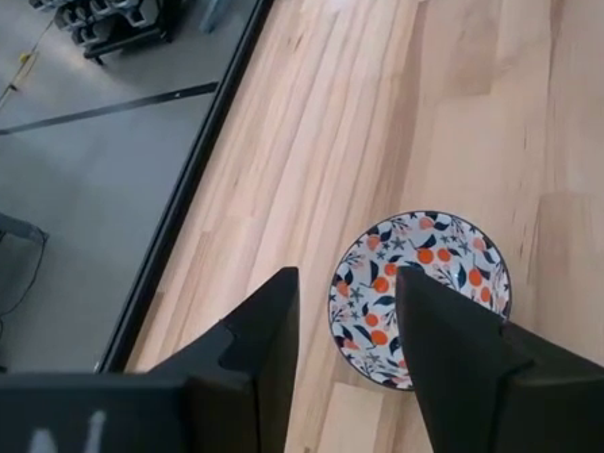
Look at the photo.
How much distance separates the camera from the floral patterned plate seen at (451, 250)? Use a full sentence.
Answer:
In this image, the depth of the floral patterned plate seen at (451, 250) is roughly 12.3 inches.
